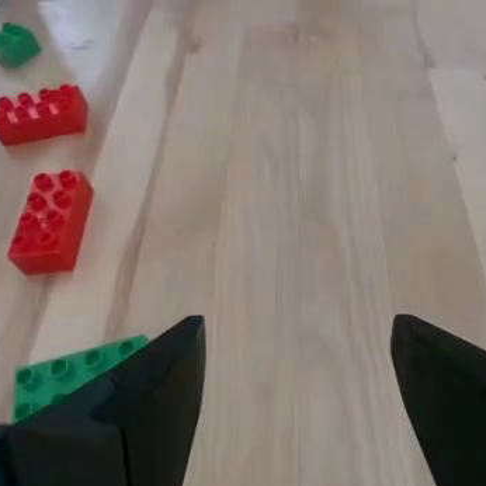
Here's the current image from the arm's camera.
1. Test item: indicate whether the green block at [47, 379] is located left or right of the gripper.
left
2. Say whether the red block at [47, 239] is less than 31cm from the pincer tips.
yes
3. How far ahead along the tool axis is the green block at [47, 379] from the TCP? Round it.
8cm
